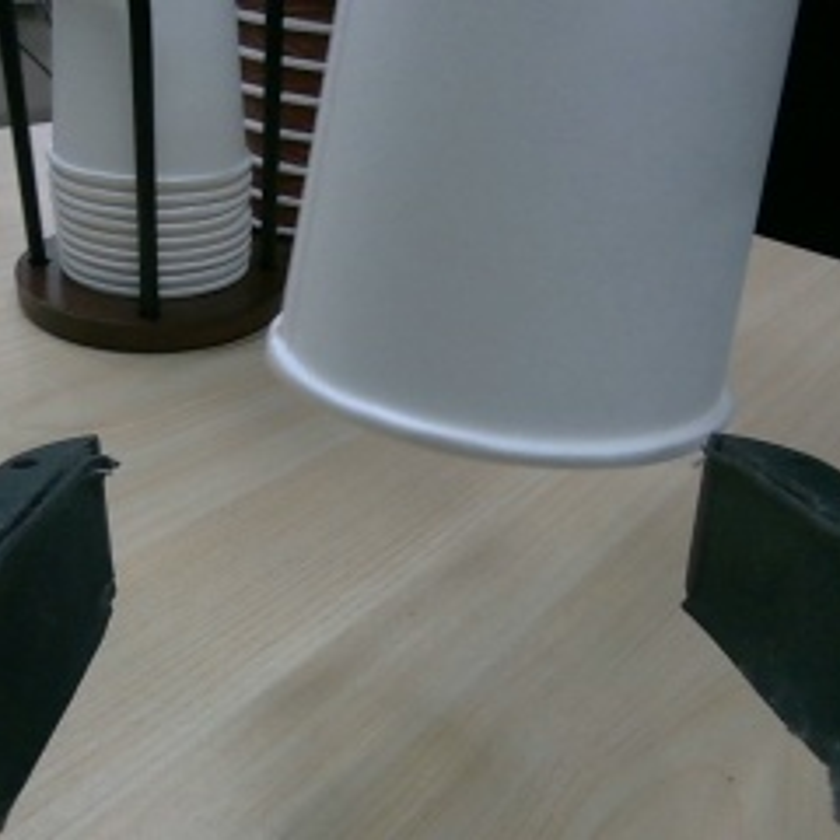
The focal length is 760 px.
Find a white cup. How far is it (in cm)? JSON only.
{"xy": [516, 281], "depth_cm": 9.0}
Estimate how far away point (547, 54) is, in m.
0.08
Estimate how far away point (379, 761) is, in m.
0.14
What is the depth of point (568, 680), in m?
0.16
